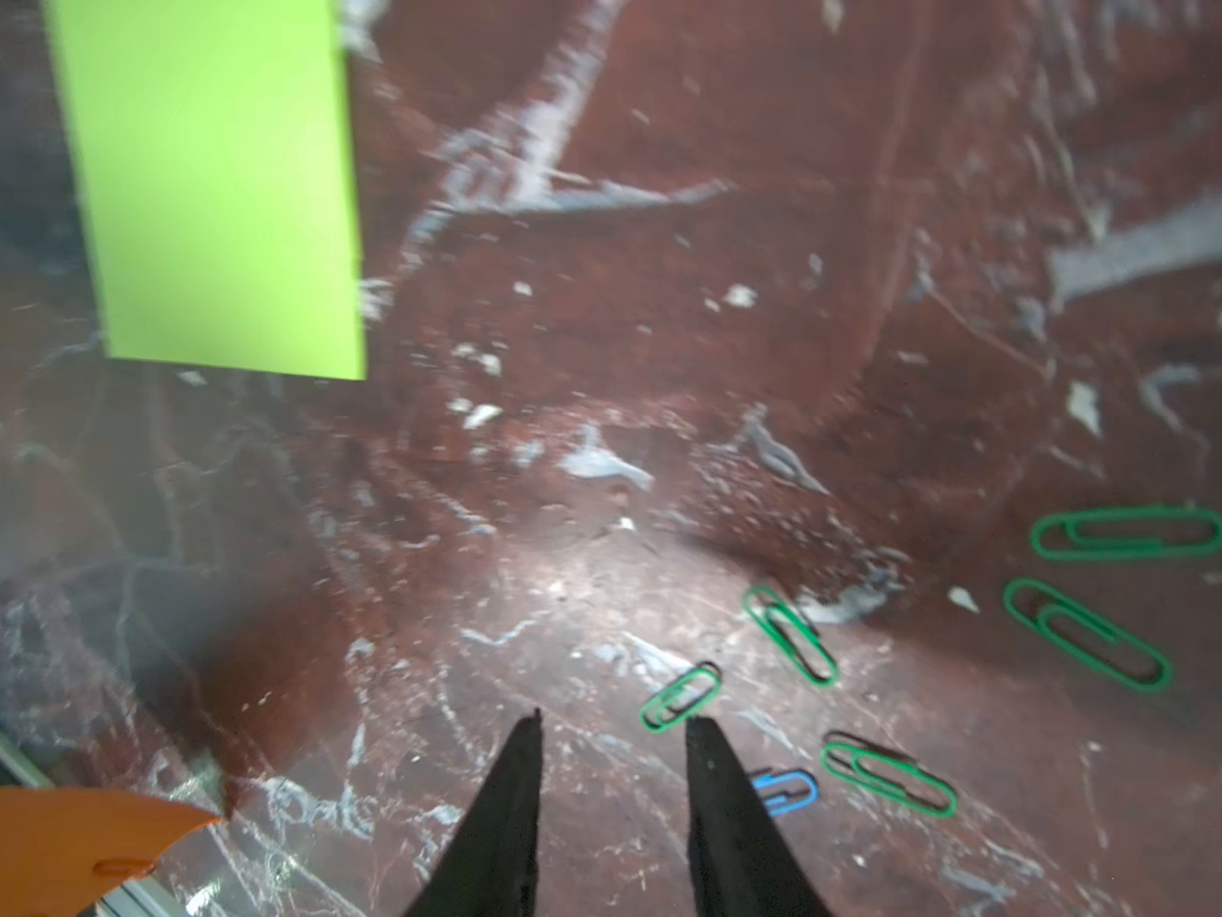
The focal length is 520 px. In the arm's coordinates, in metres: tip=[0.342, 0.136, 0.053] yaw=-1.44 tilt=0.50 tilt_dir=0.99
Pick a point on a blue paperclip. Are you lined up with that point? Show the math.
Blue paperclip: at (790, 800)
Going straight down, the gripper lands at: (679, 636)
Offset right in the image ≈ 0.030 m
Offset up in the image ≈ -0.035 m
Image right, in the arm's axes = (cos(yaw), sin(yaw)) = (cos(-1.44), sin(-1.44)) = (0.130, -0.991)
Image up, in the arm's axes = (-sin(yaw), cos(yaw)) = (0.991, 0.130)
Move = offset right × image right + offset up × image up = 0.030 × (0.130, -0.991) + (-0.035) × (0.991, 0.130) = (-0.031, -0.034) m
Target = tip + move = (0.342, 0.136) + (-0.031, -0.034) = (0.311, 0.102) m
Distance to move = √((-0.031)² + (-0.034)²) = 0.046 m
Lined up (within 0.02 m)? 0.046 ≥ 0.02, so no
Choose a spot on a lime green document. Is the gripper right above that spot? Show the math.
Lime green document: at (199, 87)
Going straight down, the gripper lands at: (679, 636)
Offset right in the image ≈ -0.169 m
Offset up in the image ≈ 0.152 m
Image right, in the arm's axes = (cos(yaw), sin(yaw)) = (cos(-1.44), sin(-1.44)) = (0.130, -0.991)
Image up, in the arm's axes = (-sin(yaw), cos(yaw)) = (0.991, 0.130)
Move = offset right × image right + offset up × image up = -0.169 × (0.130, -0.991) + 0.152 × (0.991, 0.130) = (0.129, 0.187) m
Target = tip + move = (0.342, 0.136) + (0.129, 0.187) = (0.471, 0.323) m
Distance to move = √(0.129² + 0.187²) = 0.227 m
Lined up (within 0.02 m)? 0.227 ≥ 0.02, so no
